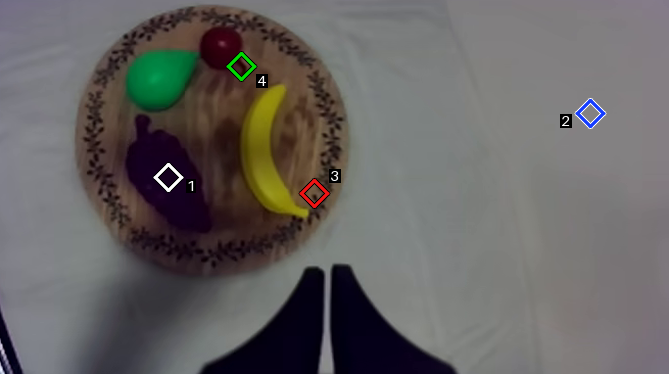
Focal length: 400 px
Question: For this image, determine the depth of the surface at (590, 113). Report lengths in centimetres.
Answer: 43.5

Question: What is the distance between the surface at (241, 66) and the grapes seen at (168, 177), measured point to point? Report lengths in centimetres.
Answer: 15.6

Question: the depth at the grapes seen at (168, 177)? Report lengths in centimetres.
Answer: 34.7

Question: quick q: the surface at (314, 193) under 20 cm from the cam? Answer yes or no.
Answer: no

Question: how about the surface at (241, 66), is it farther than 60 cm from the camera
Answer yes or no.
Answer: no

